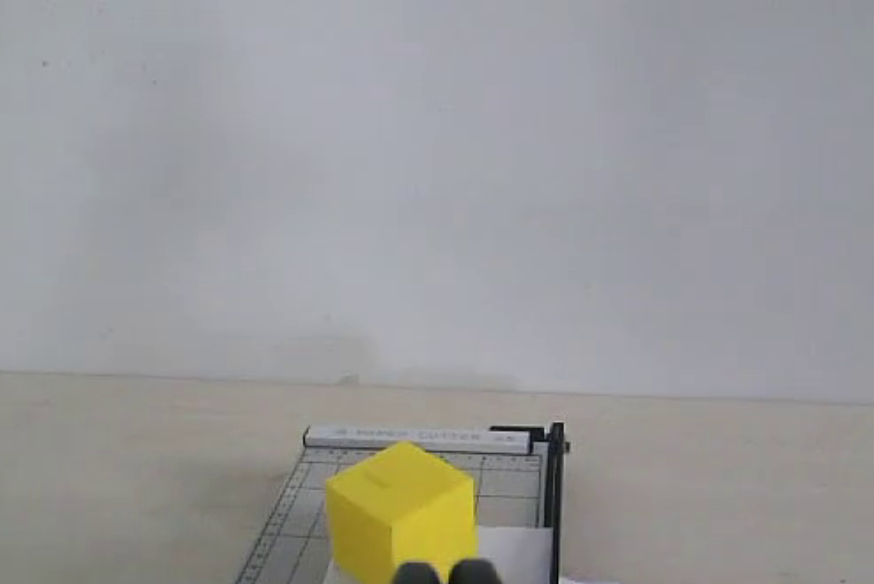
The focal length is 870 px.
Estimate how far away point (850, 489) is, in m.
0.619
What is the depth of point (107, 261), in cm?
77.4
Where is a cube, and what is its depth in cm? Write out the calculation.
Location: (401, 506)
Endpoints: (331, 532), (474, 499)
Size in the image = √((474 - 331)² + (532 - 499)²) = 147 px
Real size ≈ 8.4 cm
Distance = focal length × real size / size in the image = 870 × 8.4 / 147 = 49.7 cm
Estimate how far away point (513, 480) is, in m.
0.585
